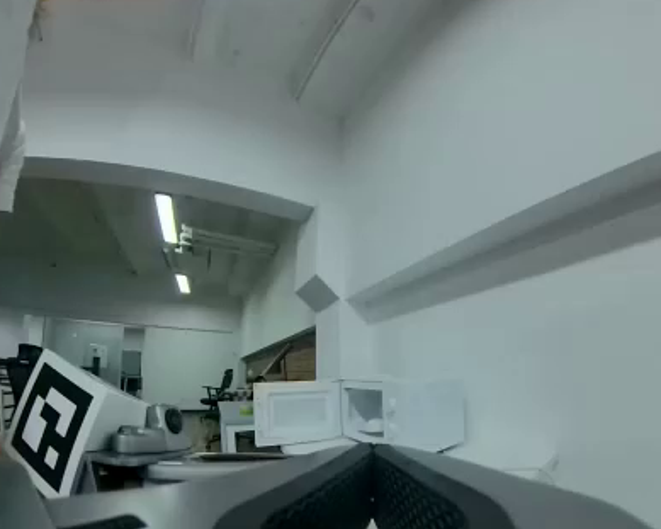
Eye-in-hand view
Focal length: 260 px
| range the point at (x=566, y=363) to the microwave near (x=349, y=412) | 864 millimeters. |
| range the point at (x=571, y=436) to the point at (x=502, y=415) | 248 millimeters. |
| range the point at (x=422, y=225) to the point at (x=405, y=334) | 542 millimeters. |
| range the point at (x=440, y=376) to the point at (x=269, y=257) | 3503 millimeters. |
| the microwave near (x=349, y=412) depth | 991 millimeters. |
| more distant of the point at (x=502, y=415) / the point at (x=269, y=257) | The point at (x=269, y=257). |
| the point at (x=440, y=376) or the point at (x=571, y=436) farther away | The point at (x=440, y=376). |
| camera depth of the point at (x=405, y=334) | 1209 millimeters. |
